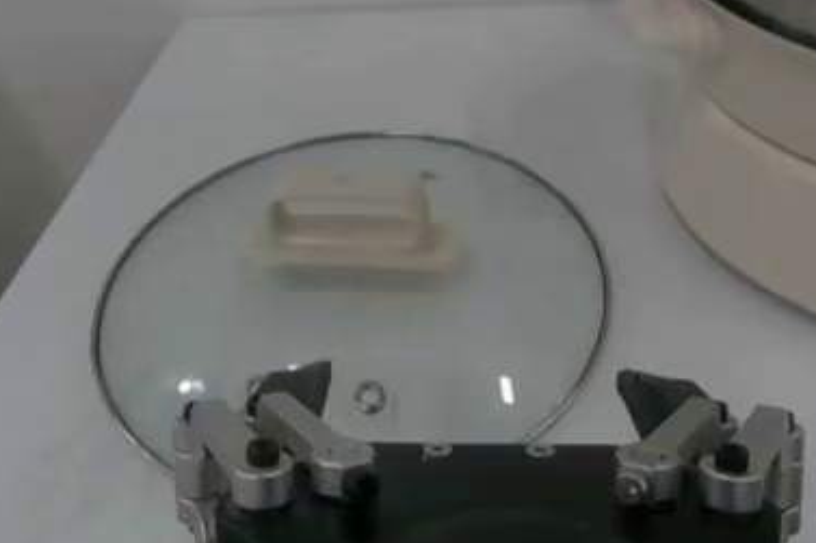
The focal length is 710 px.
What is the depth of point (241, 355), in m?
0.364
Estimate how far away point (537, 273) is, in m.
0.402
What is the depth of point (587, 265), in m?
0.406
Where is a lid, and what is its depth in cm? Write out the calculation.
Pixel: (384, 254)
Opposite edges: (99, 305), (607, 278)
Size in pixels = √((607 − 99)² + (305 − 278)²) = 509 px
Actual size ≈ 28.5 cm
Depth = focal length × actual size / size in pixels = 710 × 28.5 / 509 = 39.8 cm
